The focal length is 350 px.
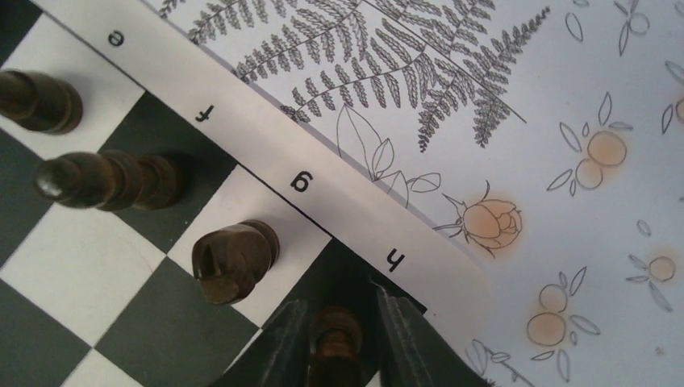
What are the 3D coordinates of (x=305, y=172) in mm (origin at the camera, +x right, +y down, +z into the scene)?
(-12, -7, 109)

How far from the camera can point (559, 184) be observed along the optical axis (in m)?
0.112

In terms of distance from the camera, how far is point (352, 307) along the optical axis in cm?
10.9

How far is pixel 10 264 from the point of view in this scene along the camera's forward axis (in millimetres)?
107

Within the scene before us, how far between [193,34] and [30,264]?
0.088 m

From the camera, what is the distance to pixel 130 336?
0.108 m

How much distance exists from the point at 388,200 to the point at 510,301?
52mm

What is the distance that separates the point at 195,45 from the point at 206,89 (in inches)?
0.56

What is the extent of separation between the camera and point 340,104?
0.110m

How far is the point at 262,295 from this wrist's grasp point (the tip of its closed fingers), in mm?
31

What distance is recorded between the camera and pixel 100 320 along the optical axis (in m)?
0.107

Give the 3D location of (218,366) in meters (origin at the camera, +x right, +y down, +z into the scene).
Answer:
(-0.039, 0.054, 0.109)

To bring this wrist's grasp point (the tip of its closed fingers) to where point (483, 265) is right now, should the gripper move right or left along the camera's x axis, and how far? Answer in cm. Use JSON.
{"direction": "right", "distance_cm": 4.3}

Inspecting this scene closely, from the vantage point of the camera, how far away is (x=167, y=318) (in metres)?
0.108

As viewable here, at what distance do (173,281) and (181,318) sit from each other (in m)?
0.012

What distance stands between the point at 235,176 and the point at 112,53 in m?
0.054

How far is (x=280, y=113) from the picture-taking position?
0.108m

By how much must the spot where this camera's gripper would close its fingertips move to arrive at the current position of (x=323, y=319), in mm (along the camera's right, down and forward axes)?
(-8, 2, 7)

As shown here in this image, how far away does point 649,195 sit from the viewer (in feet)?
0.368

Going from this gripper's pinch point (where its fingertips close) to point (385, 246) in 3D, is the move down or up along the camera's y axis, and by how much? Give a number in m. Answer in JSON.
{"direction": "up", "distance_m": 0.018}

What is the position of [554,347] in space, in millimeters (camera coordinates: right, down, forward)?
(69, 49, 112)
